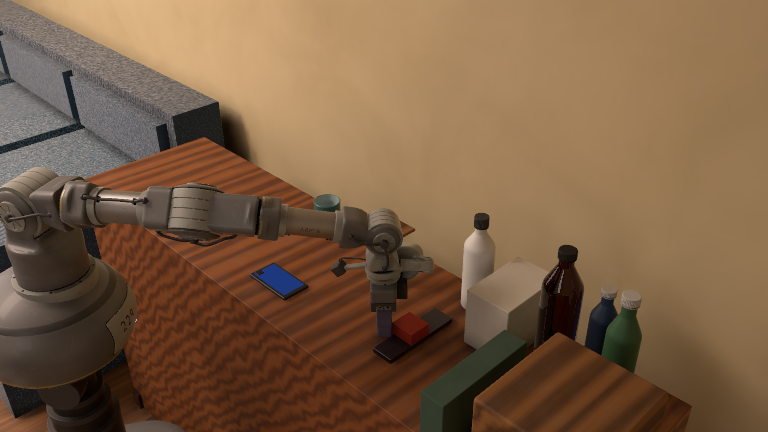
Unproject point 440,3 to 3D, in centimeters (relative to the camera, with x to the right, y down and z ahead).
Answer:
(13.3, -49.9, 172.7)

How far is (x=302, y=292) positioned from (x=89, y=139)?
1.663m

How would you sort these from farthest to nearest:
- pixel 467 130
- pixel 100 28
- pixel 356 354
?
pixel 100 28, pixel 467 130, pixel 356 354

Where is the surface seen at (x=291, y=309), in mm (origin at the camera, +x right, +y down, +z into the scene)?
(-196, 198, 1560)

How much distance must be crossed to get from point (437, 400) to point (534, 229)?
0.718m

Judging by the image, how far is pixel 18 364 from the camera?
4.735 feet

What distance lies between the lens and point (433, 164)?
1.953m

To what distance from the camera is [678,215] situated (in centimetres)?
147.9

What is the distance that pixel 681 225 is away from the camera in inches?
58.36

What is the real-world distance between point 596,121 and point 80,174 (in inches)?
73.90

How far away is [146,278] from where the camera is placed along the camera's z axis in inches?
77.78

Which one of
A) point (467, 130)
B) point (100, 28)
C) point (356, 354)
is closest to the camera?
point (356, 354)

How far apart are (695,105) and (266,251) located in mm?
983

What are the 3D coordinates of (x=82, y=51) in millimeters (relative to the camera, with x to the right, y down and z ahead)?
(-1222, -667, 2982)

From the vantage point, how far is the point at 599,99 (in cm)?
151.2

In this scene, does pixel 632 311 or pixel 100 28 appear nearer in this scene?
pixel 632 311

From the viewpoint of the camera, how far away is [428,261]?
4.545ft

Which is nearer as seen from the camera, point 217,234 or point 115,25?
point 217,234

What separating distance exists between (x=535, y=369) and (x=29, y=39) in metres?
2.836

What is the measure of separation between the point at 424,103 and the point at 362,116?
0.263 meters

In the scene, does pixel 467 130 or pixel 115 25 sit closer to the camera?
pixel 467 130

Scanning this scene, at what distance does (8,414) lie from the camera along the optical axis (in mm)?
2451

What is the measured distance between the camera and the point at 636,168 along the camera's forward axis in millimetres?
1509
